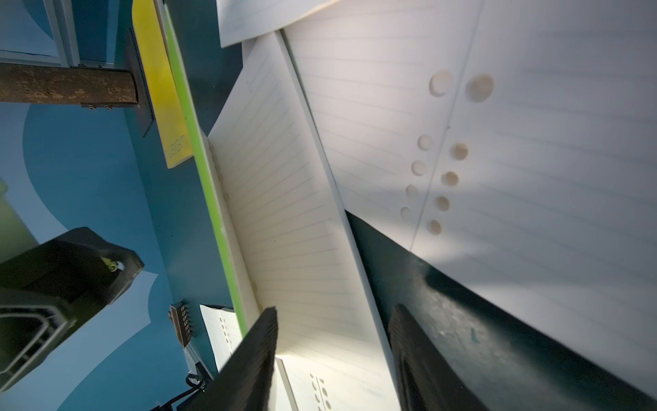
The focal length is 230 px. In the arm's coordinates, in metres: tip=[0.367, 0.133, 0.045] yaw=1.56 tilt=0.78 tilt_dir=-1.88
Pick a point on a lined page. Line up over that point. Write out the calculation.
Lined page: pixel (292, 231)
Where the gripper would land: (376, 288)
Offset right in the image ≈ -0.066 m
Offset up in the image ≈ 0.012 m
Image right, in the arm's axes = (cos(yaw), sin(yaw)) = (cos(1.56), sin(1.56)) = (0.011, 1.000)
Image up, in the arm's axes = (-sin(yaw), cos(yaw)) = (-1.000, 0.011)
Move = offset right × image right + offset up × image up = -0.066 × (0.011, 1.000) + 0.012 × (-1.000, 0.011) = (-0.013, -0.066) m
Goal = tip + move = (0.367, 0.133) + (-0.013, -0.066) = (0.354, 0.067) m
Distance to move = √((-0.013)² + (-0.066)²) = 0.067 m
Lined up before the move (within 0.02 m)? 0.067 ≥ 0.02, so no
